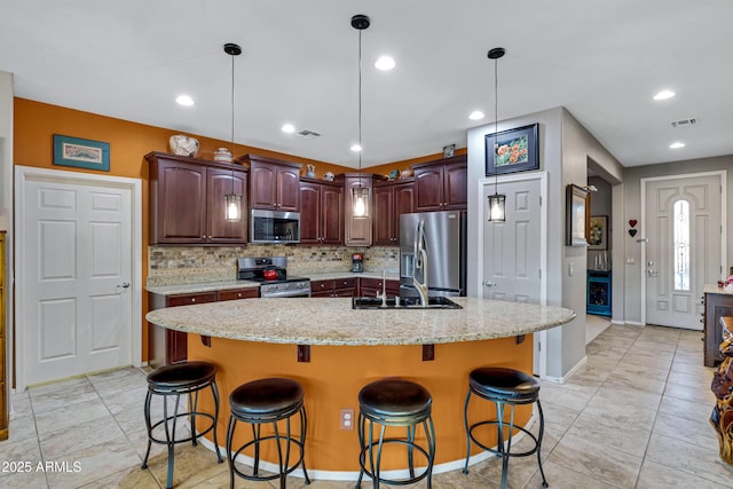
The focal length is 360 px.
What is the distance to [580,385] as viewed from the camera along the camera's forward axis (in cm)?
348

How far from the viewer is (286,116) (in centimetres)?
386

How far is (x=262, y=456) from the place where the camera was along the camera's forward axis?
2172mm

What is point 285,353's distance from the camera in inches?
83.9

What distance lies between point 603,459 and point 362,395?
171cm

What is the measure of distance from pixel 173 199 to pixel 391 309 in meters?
2.92

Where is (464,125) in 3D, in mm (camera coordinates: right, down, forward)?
(1114, -1355, 4070)

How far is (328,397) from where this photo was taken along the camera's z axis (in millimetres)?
2096

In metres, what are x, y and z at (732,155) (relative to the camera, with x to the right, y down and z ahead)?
(5.39, -1.32, 5.27)

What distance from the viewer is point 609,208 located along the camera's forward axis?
22.0 feet

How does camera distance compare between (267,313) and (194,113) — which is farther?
(194,113)

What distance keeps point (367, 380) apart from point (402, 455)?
0.49 m

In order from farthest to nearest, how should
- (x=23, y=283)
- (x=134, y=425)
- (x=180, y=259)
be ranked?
(x=180, y=259) > (x=23, y=283) > (x=134, y=425)

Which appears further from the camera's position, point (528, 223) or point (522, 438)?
point (528, 223)

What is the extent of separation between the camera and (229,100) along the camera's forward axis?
135 inches

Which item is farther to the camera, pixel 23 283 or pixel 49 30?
pixel 23 283

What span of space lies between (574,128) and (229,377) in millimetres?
3991

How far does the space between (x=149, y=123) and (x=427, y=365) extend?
3939 mm

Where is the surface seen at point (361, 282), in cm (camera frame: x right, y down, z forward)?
(-8, 59, 555)

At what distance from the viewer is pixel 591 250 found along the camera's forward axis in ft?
23.1

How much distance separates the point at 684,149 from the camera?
505 cm

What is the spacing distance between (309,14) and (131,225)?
3.13 meters

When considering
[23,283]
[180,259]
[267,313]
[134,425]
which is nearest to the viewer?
[267,313]
